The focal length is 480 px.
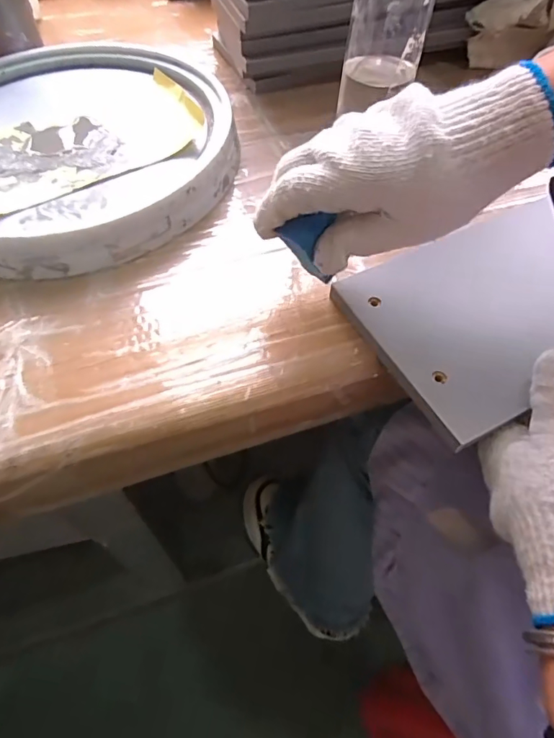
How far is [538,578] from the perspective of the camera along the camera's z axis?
247 mm

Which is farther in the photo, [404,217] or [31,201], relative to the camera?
[31,201]

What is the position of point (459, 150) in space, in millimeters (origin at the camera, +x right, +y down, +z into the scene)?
(85, -102, 223)

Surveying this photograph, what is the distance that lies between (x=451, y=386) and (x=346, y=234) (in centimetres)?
10.8

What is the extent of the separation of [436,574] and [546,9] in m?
0.525

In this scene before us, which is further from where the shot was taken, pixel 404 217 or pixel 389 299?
pixel 389 299

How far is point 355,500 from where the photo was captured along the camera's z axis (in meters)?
0.476

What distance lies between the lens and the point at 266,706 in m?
0.863

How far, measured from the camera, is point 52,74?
0.463 meters

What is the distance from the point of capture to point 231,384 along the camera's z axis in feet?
0.968

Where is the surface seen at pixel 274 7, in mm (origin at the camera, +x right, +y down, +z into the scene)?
(-3, -341, 424)

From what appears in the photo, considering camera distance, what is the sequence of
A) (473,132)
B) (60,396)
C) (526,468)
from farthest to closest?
(60,396), (526,468), (473,132)

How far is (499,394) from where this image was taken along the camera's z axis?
0.287 meters

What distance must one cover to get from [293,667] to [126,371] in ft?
2.514

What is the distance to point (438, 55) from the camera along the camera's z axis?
20.15 inches

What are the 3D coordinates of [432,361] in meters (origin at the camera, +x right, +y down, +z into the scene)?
(0.093, -0.006, 0.299)

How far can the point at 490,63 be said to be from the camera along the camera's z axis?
0.514 m

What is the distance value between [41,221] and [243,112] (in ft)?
0.794

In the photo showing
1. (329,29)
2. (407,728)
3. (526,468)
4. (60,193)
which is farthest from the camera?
(407,728)

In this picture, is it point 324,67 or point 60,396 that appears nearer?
point 60,396

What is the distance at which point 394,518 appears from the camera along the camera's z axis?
39.1 cm

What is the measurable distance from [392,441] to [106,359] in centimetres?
22.5

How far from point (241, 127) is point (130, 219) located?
0.189m
